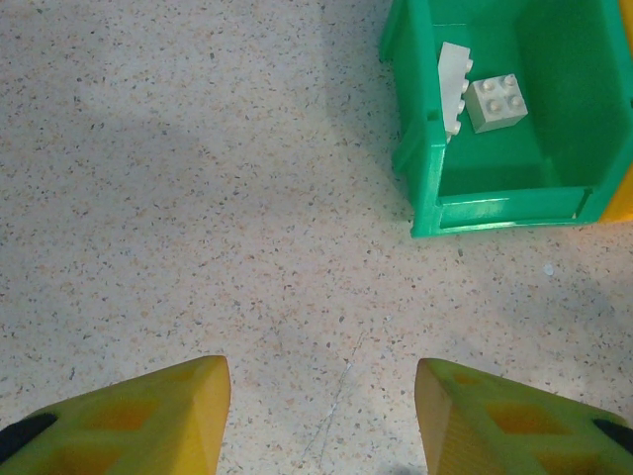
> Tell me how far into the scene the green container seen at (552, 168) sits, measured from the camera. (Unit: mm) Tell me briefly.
Depth: 270 mm.
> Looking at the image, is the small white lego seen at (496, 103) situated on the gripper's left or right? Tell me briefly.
Right.
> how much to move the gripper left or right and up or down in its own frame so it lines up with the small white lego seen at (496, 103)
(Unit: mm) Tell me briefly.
Go 119 mm right and 35 mm up.
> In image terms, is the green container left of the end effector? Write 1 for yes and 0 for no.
0
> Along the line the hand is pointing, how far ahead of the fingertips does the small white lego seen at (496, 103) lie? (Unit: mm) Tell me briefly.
213 mm or so.
